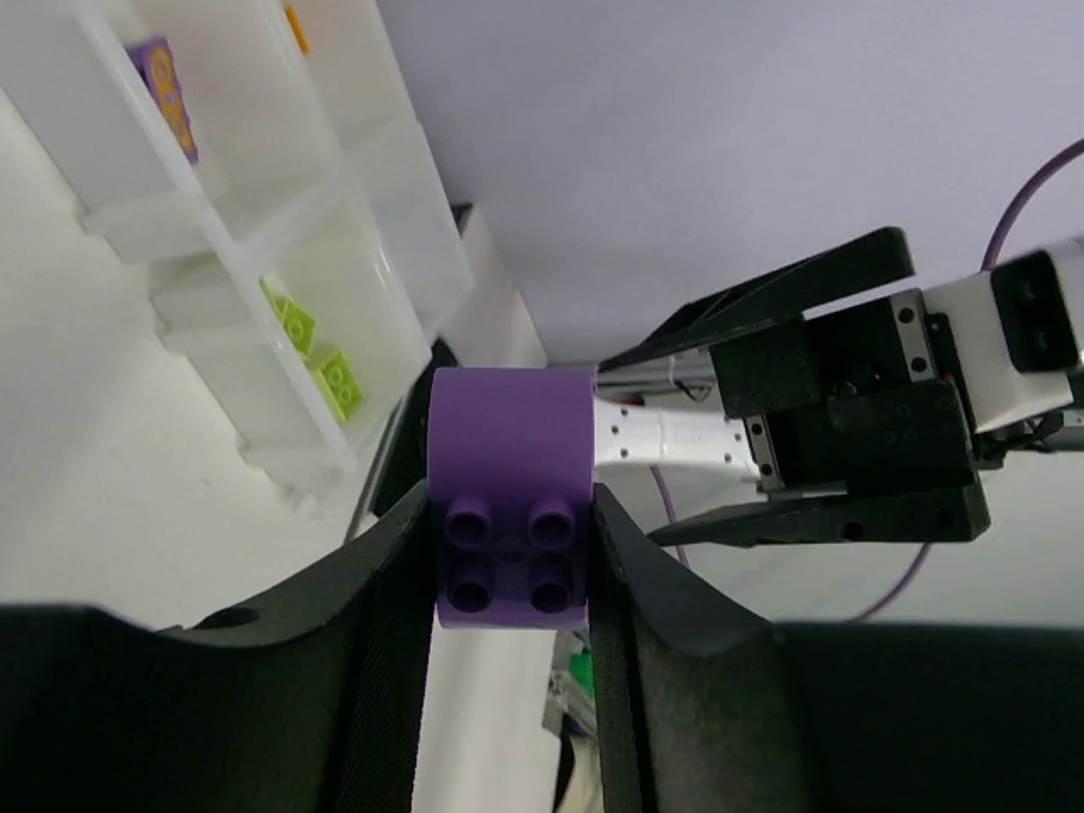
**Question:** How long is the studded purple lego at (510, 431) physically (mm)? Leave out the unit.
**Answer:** 50

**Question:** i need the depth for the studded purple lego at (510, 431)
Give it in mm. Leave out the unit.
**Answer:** 120

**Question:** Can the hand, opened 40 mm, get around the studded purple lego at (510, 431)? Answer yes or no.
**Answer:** Yes.

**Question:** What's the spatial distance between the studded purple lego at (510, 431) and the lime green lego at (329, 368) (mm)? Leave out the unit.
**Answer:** 387

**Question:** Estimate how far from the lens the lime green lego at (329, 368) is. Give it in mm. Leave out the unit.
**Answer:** 477

